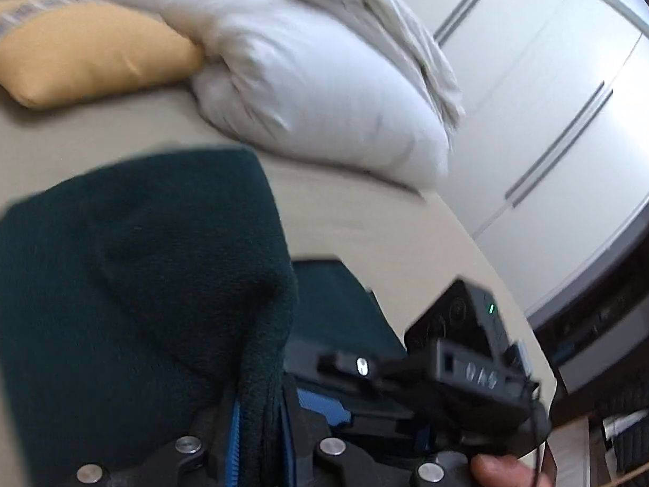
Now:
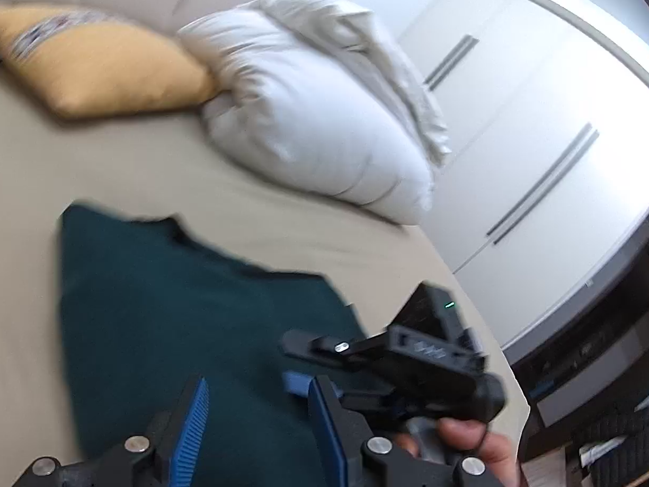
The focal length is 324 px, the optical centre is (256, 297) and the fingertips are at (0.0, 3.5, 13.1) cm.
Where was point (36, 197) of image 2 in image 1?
out of view
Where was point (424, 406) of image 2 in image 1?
[458, 439]
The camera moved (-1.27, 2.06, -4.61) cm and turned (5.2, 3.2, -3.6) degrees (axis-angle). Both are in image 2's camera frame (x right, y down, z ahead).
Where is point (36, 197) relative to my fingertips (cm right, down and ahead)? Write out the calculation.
In image 1: out of view, so can't triangulate
Depth by eye ≈ 23.6 cm
Right of the camera ≈ -20.1 cm
Down from the camera ≈ -9.1 cm
From the fingertips = (right, down, depth) - fingertips = (-20.1, -9.1, 23.6) - (0.0, 3.5, 13.1) = (-20.1, -12.6, 10.5) cm
Would closing now pinch that exact spot? no
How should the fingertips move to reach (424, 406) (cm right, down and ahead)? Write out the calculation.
In image 1: (458, 439)
Lens distortion: too large to triangulate
Depth by eye ≈ 23.7 cm
Right of the camera ≈ 14.2 cm
Down from the camera ≈ 9.2 cm
From the fingertips = (right, down, depth) - fingertips = (14.2, 9.2, 23.7) - (0.0, 3.5, 13.1) = (14.2, 5.7, 10.6) cm
Would closing now pinch that exact spot? no
